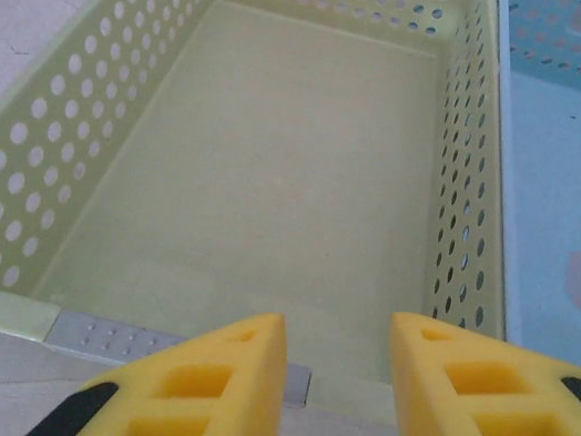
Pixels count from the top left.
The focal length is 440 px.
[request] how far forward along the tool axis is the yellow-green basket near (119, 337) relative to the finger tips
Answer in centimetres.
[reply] About 2.6 centimetres.
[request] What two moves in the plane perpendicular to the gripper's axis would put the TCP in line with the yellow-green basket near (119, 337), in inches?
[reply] It's 2.6 inches left and 1.1 inches down in the gripper's frame.
